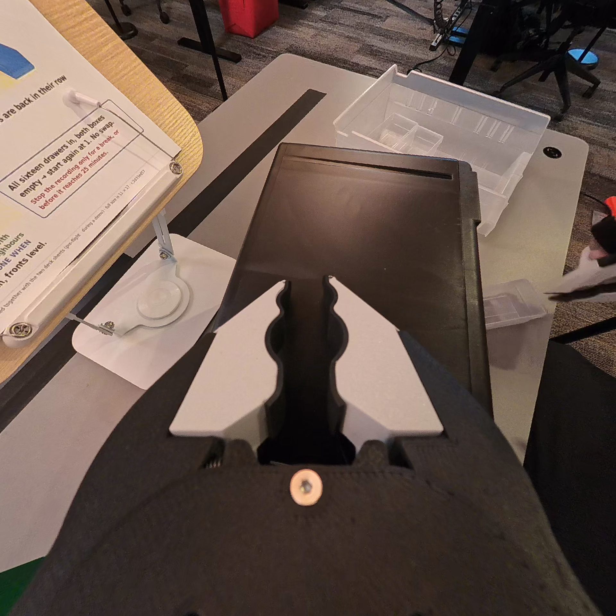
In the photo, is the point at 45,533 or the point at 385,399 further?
the point at 45,533

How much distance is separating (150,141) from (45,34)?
9.6 centimetres

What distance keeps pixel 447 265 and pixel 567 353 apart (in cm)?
43.2

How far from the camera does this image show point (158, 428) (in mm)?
63

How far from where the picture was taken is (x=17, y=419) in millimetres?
329

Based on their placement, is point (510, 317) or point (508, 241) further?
point (508, 241)

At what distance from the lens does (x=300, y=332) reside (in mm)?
150

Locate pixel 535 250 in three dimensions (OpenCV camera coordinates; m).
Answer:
(0.380, -0.096, 0.431)

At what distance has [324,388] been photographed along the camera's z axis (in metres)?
0.136

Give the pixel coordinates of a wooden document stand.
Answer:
(160, 110)

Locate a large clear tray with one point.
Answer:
[500,110]

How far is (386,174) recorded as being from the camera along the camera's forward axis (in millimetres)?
204

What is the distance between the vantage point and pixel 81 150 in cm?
22.7

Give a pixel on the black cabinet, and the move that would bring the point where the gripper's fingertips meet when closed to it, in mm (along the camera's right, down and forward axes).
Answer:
[360, 216], offset (37, -50, 34)

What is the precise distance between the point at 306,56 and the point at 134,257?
95.44 inches

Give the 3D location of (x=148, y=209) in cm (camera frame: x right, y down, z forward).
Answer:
(-15.2, -9.3, 24.5)

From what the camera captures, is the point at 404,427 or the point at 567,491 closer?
the point at 404,427

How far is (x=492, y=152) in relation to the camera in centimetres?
48.1

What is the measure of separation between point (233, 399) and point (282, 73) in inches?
33.47

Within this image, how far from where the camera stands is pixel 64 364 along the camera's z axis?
357mm

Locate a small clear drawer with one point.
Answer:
[513, 306]
